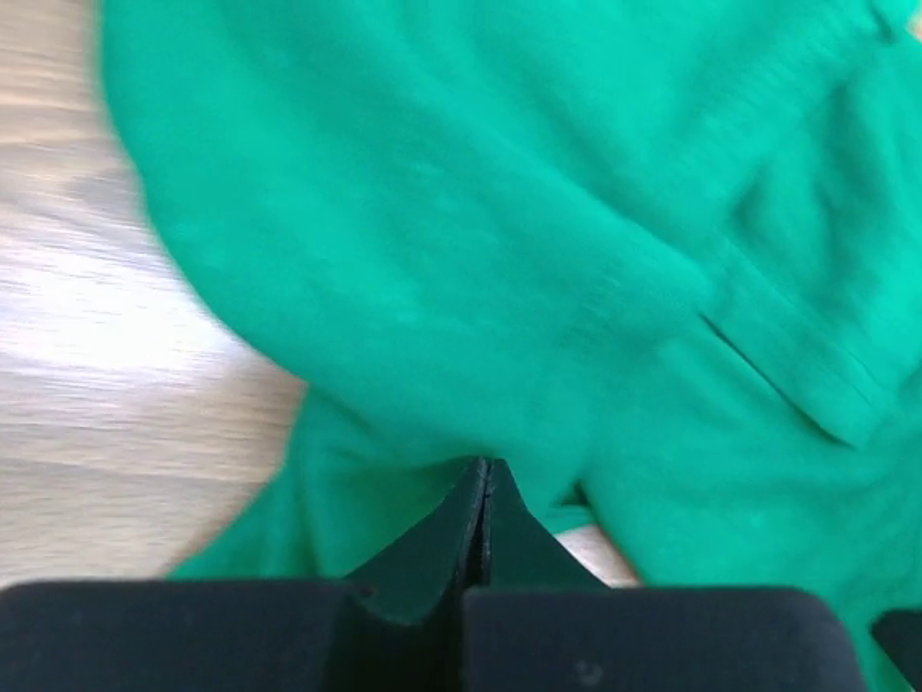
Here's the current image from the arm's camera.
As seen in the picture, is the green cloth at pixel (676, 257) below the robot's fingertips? no
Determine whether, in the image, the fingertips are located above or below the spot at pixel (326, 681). above
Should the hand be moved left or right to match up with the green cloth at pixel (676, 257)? right
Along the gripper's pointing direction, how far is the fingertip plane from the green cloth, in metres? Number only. 0.047
